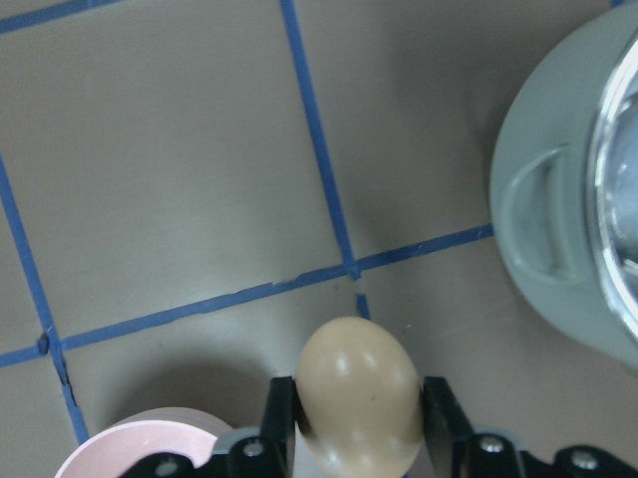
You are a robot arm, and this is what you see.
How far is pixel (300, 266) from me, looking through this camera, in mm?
about 361 millimeters

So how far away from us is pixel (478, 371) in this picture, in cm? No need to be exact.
about 37 centimeters

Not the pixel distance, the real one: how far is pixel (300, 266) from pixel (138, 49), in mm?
about 202 millimeters

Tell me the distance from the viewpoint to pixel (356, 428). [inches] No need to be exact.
about 5 inches

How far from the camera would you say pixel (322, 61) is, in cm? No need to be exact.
about 35 centimeters

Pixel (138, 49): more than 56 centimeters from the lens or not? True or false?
false

